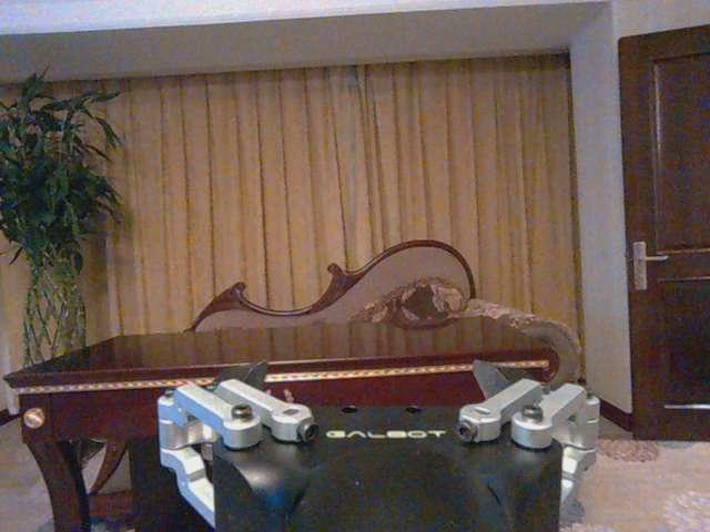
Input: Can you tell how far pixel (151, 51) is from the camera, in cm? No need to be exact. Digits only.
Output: 251
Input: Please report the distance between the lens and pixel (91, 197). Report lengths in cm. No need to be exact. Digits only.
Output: 244
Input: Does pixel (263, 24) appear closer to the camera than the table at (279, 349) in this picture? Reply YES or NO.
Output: NO
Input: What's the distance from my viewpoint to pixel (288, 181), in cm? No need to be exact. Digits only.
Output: 304
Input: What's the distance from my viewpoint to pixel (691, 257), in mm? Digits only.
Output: 2080
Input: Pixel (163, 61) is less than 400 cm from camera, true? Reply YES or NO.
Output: YES
